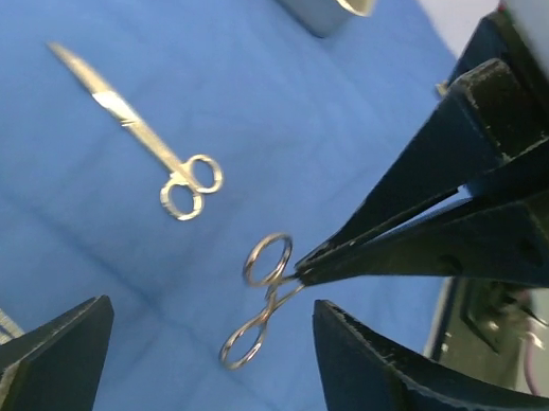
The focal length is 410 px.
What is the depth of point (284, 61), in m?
0.361
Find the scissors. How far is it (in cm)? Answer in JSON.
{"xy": [105, 95], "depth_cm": 25.6}
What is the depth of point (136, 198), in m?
0.252
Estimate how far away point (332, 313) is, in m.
0.124
